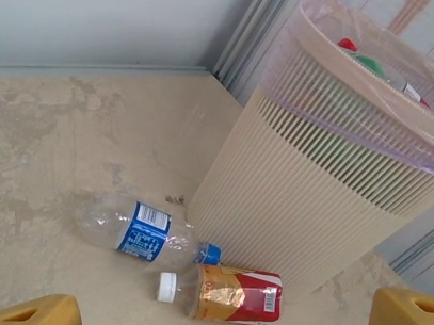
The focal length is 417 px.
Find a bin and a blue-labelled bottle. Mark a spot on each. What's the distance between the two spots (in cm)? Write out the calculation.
Bin: at (309, 192), depth ≈ 42.1 cm
Blue-labelled bottle: at (140, 230), depth ≈ 43.3 cm
Offset across the image ≈ 17.9 cm
Depth offset = 43.3 − 42.1 = 1.2 cm
Distance = √(offset across the image² + depth offset²) = √(17.9² + 1.2²) = 17.9 cm
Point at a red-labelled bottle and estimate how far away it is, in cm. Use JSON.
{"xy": [239, 293], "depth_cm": 43.0}
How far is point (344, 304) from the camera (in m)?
0.587
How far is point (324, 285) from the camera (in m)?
0.595
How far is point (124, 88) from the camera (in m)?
0.707
